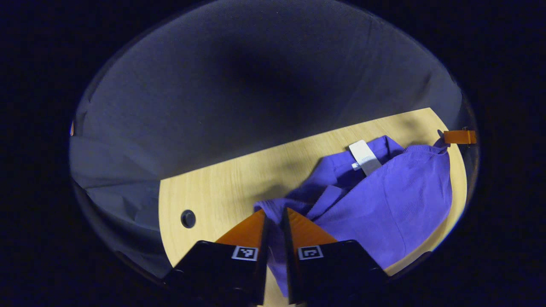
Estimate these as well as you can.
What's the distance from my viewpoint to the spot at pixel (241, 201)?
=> around 10.0 in
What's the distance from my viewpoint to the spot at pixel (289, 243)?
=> around 3.1 in
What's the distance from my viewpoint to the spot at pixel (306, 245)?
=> around 2.9 in
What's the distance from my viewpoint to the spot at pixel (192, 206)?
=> around 10.7 in
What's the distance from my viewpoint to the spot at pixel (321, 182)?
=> around 8.6 in
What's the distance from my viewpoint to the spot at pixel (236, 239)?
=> around 3.2 in
